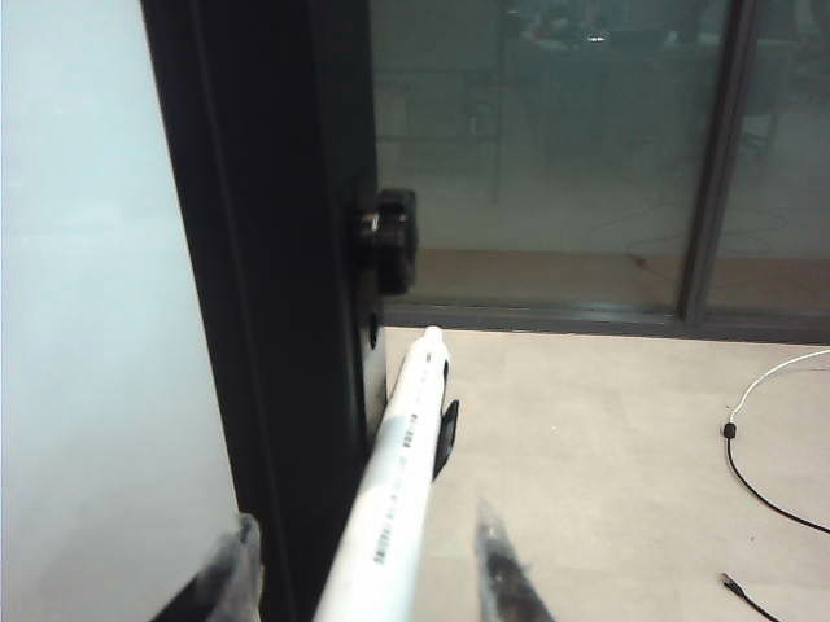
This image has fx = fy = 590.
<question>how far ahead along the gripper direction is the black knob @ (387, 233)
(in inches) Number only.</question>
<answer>1.7</answer>
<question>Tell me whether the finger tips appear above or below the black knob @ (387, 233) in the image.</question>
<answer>below</answer>
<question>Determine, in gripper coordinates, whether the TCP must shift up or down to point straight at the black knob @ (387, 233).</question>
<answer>up</answer>
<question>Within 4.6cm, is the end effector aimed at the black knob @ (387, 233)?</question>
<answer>yes</answer>
